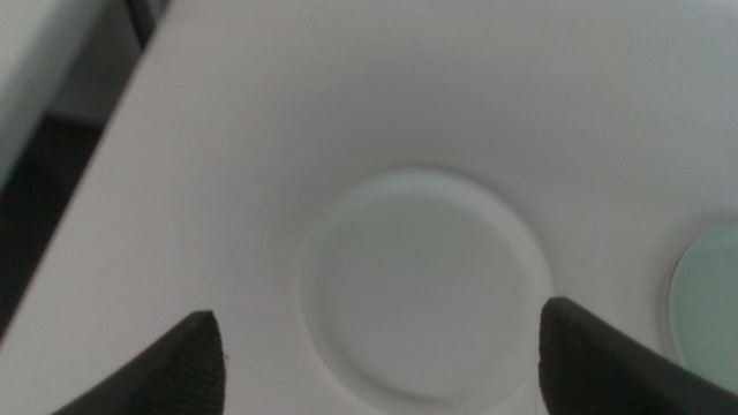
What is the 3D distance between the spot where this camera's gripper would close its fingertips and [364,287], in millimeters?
270

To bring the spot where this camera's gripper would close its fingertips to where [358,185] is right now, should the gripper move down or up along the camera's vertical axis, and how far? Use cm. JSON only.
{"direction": "up", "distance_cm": 4.9}

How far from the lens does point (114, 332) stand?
36.1 centimetres

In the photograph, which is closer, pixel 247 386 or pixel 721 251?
pixel 247 386

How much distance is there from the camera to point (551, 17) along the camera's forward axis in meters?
0.528

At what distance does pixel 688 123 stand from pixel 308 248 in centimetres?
37.8

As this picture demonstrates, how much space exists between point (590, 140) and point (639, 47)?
13.5 cm

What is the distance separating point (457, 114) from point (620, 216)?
0.534ft

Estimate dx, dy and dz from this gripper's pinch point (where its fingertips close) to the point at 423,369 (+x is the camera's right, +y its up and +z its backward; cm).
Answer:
(3.6, -8.6, -26.0)

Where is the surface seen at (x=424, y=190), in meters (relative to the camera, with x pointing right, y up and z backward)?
(0.046, 0.014, -0.426)

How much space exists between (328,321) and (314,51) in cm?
24.2

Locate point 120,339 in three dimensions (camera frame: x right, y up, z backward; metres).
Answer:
(-0.170, -0.090, -0.360)

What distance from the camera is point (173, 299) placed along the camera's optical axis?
0.375m

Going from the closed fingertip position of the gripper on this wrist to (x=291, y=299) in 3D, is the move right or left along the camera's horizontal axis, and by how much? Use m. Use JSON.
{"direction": "left", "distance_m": 0.060}

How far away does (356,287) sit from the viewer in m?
0.387

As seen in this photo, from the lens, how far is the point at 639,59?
0.520 m

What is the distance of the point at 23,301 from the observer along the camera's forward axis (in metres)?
0.361

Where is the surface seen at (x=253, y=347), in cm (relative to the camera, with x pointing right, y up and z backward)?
(-8.1, -9.8, -36.6)

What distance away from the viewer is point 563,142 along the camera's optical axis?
1.528 ft

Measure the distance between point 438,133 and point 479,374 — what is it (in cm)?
19.9

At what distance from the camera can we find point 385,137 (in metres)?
0.443

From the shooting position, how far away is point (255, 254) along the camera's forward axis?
0.389m

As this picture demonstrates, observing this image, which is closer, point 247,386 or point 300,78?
point 247,386

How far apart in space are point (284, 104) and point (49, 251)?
20.9 centimetres
